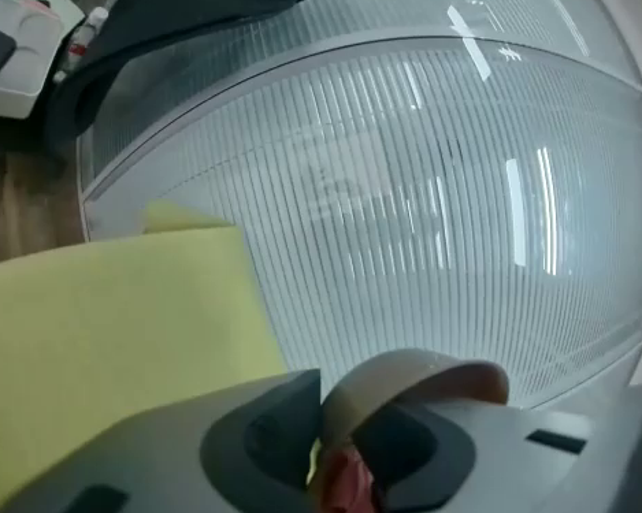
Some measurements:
* **viewer distance to the surface at [449, 164]:** 36.1 cm.
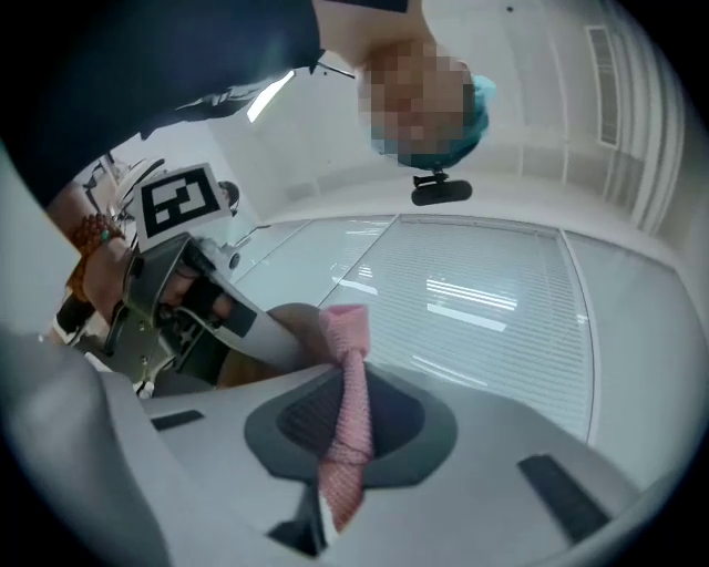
* **viewer distance to the surface at [427, 351]:** 48.3 cm.
